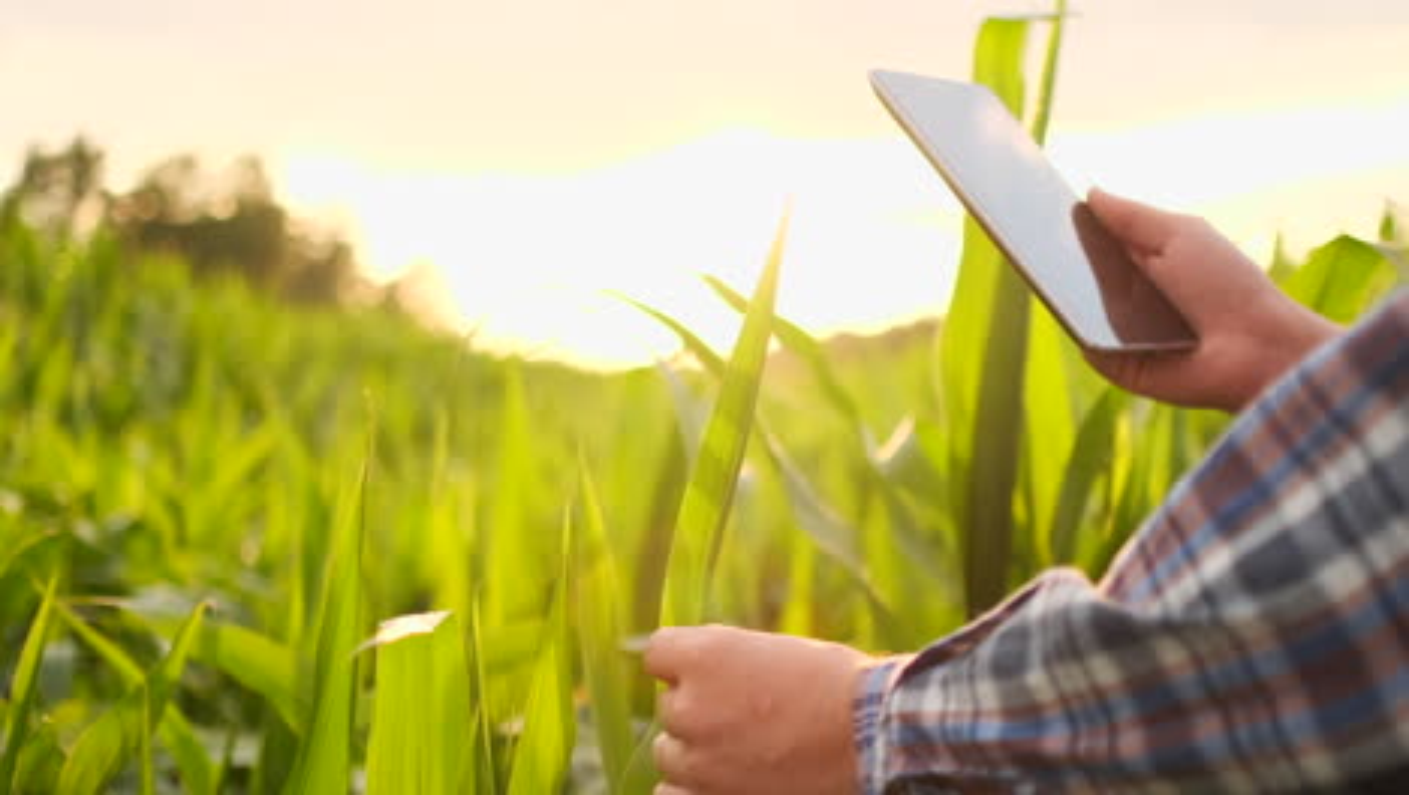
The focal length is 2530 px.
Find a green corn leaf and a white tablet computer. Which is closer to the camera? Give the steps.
Green corn leaf: pixel (989, 362), depth: about 159.7 cm
White tablet computer: pixel (1034, 215), depth: about 129.9 cm
Comparison: 129.9 < 159.7
Closer to the camera: white tablet computer
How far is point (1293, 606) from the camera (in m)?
1.039
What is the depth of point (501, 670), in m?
1.541
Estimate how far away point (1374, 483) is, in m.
1.038
